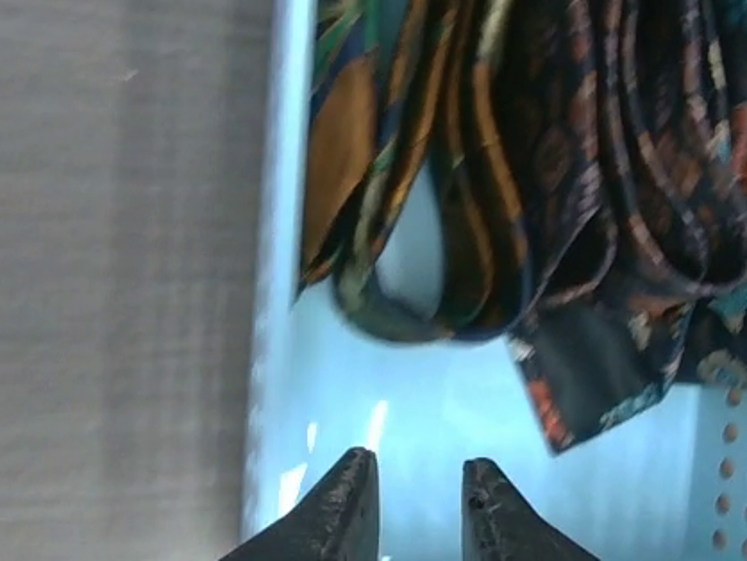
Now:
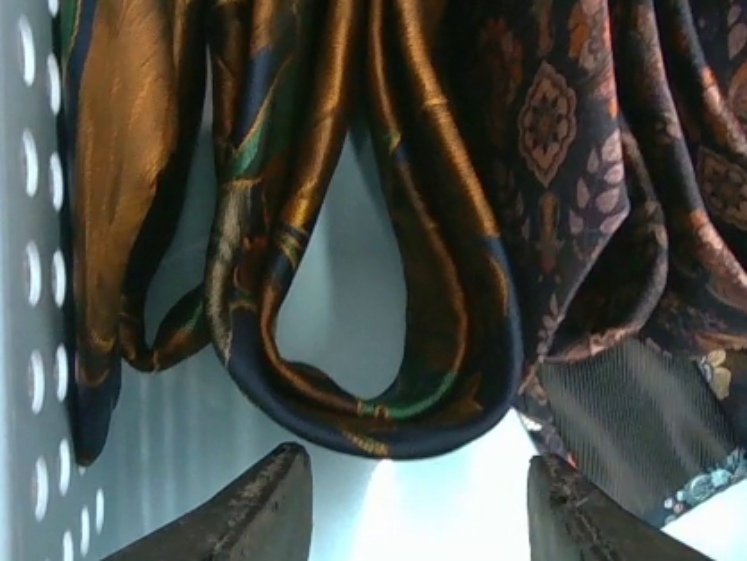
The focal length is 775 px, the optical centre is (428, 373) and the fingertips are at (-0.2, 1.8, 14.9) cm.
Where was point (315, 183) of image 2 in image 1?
[407, 182]
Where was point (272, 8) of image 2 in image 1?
[400, 79]
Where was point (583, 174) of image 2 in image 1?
[571, 189]
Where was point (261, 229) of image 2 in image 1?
[380, 205]
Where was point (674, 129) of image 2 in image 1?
[621, 169]
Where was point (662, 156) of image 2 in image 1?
[615, 182]
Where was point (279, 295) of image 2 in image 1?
[381, 246]
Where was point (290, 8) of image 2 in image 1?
[407, 80]
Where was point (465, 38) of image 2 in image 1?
[502, 105]
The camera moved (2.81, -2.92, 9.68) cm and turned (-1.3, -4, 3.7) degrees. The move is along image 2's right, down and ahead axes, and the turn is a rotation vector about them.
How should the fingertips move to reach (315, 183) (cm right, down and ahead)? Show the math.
In image 1: (407, 182)
Lens distortion: small
Without the rotation = (407, 182) rotated by (1.3, 4, -3.7) degrees = (448, 163)
Shift in x = 448 - 315 = 133 px
Pixels from centre = 448 - 428 = 20 px
Depth = (focal length * move right - pixels from centre * move ahead) / shift = (775 * 2.81 - 20 * 9.68) / 133 = (2177.75 - 193.6) / 133 = 1984.15 / 133 = 14.9 cm
Right of the camera = (x - centre x) * depth / focal length = (315 - 428) * 14.9 / 775 = -2.2 cm
Down from the camera = (y - centre y) * depth / focal length = (183 - 373) * 14.9 / 775 = -3.7 cm
From the fingertips = (right, down, depth) - fingertips = (-2.2, -3.7, 14.9) - (-0.2, 1.8, 14.9) = (-2.0, -5.5, 0.0) cm
Would the fingertips close on that exact spot? no
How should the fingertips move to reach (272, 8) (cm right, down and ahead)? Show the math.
In image 1: (400, 79)
Lens distortion: small
Without the rotation = (400, 79) rotated by (1.3, 4, -3.7) degrees = (434, 60)
Shift in x = 434 - 272 = 162 px
Pixels from centre = 434 - 428 = 6 px
Depth = (focal length * move right - pixels from centre * move ahead) / shift = (775 * 2.81 - 6 * 9.68) / 162 = (2177.75 - 58.08) / 162 = 2119.67 / 162 = 13.1 cm
Right of the camera = (x - centre x) * depth / focal length = (272 - 428) * 13.1 / 775 = -2.6 cm
Down from the camera = (y - centre y) * depth / focal length = (8 - 373) * 13.1 / 775 = -6.2 cm
From the fingertips = (right, down, depth) - fingertips = (-2.6, -6.2, 13.1) - (-0.2, 1.8, 14.9) = (-2.4, -8.0, -1.8) cm
Would the fingertips close on that exact spot? no
